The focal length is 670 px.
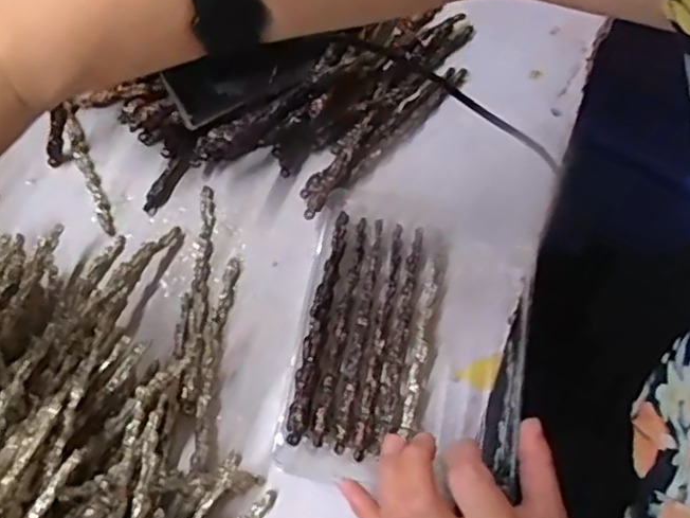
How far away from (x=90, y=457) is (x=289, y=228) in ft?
0.626

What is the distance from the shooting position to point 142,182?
1.548 ft

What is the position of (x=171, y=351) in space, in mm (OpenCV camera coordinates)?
(-109, 58, 421)

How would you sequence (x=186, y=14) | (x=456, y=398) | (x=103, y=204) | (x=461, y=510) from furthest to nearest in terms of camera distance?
1. (x=103, y=204)
2. (x=456, y=398)
3. (x=461, y=510)
4. (x=186, y=14)

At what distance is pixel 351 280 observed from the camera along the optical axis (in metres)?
0.440

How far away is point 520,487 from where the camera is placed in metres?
0.382

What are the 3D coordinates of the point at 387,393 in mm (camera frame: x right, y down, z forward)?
(26, 83, 414)

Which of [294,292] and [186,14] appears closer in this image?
[186,14]

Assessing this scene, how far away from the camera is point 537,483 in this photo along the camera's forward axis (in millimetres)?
380

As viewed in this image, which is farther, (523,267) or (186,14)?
(523,267)

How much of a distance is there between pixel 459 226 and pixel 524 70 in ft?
0.470

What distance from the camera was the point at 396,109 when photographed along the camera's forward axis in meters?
0.500

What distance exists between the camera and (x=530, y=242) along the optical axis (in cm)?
44.9

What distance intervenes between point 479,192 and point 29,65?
0.978ft

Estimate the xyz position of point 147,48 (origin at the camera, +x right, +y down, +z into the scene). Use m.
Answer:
(-0.079, -0.085, 0.267)

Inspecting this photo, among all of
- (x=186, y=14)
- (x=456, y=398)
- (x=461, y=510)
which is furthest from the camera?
(x=456, y=398)

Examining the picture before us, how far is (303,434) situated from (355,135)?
0.208 m

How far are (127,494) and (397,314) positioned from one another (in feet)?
0.629

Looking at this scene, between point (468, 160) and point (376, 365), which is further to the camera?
point (468, 160)

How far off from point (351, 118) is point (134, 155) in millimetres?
160

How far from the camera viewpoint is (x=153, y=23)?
0.259 metres

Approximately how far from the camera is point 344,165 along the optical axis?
1.514 feet

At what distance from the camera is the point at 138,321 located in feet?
1.445
